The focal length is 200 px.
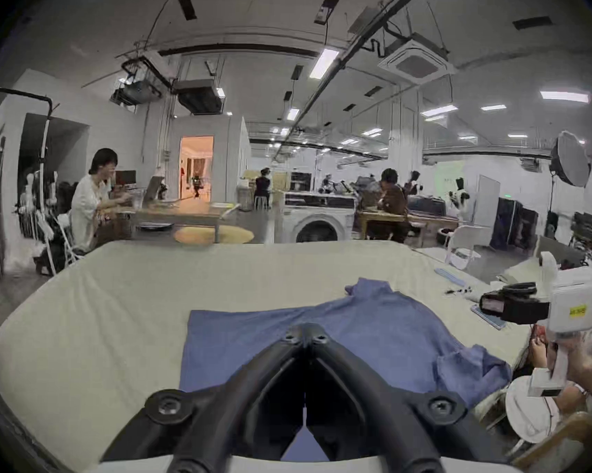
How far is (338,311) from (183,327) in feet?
1.366

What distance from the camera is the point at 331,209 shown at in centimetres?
148.2

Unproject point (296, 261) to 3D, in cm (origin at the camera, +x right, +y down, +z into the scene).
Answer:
(0.4, 11.2, 89.3)

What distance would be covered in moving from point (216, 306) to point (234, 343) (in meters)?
0.158

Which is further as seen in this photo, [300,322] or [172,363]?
[300,322]

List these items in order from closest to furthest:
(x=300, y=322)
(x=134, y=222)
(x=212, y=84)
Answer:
(x=300, y=322) < (x=134, y=222) < (x=212, y=84)

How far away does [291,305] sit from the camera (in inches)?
21.58

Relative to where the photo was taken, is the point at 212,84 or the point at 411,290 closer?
the point at 411,290

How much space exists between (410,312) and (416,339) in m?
0.127

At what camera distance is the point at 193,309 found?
471 millimetres

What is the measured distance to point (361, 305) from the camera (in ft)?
1.840

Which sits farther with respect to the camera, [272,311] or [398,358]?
[272,311]

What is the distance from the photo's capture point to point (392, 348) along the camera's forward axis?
384mm

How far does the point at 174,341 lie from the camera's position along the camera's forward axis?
1.129ft

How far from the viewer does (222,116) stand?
5193 mm

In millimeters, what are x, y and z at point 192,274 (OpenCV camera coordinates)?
(-387, 140, 661)

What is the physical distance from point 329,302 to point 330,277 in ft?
0.588

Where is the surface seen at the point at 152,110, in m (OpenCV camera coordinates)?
(-4.237, -3.705, 3.994)

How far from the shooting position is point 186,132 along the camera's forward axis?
4999 mm

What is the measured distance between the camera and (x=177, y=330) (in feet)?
1.241

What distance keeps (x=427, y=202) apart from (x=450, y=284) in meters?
1.503

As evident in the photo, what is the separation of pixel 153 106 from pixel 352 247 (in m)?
6.609

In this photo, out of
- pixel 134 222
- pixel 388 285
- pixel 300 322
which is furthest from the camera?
pixel 134 222
